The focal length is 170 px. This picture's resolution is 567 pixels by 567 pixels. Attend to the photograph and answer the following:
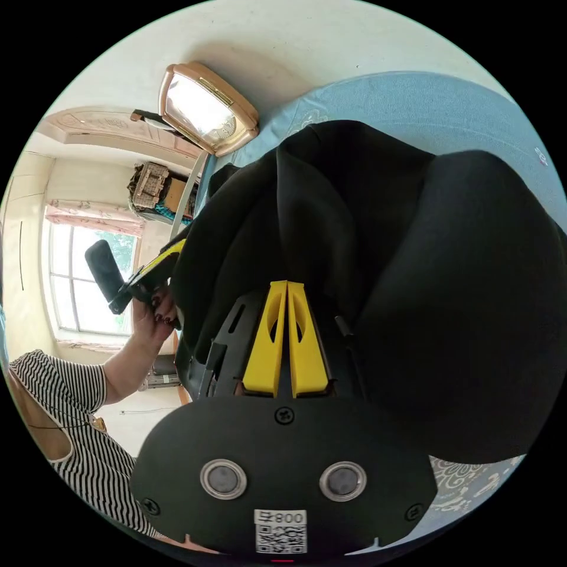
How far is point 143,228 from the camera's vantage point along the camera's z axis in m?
2.106

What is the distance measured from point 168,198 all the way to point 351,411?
259.4cm

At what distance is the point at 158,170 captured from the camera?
1.341m

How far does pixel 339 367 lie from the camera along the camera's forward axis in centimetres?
6.4

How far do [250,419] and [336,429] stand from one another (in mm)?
27

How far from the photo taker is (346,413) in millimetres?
43

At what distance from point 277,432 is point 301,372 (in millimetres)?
27

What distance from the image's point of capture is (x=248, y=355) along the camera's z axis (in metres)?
0.069

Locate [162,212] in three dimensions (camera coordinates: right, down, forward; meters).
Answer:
(-1.684, -1.008, 1.734)

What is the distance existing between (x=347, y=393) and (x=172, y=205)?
2.593 m

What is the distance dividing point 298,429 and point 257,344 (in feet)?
0.136

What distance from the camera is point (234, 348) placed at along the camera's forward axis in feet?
0.233

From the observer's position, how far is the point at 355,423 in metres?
0.040

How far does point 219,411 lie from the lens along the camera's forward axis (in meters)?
0.043

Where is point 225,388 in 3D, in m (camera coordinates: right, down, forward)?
(-0.024, 0.040, 0.056)

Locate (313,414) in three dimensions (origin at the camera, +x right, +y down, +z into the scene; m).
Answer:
(0.009, 0.041, 0.044)

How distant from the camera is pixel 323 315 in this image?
0.293 feet
